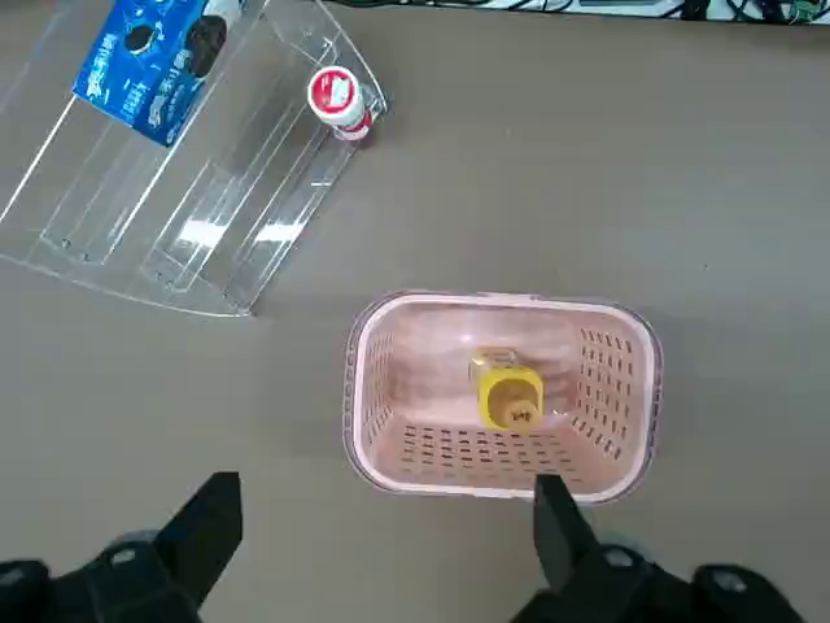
Query: by how far is the blue packet above or below the gripper axis in the wrist cam image
Answer in a sentence.
Result: Shift 22.3 cm up to line up.
Query: how far is the blue packet in front of gripper along the direction its pointing
Tell me briefly.
Result: 25.0 cm ahead.
Query: can u tell if the blue packet is left or right of gripper
Tell me briefly.
Result: Left, that's it.
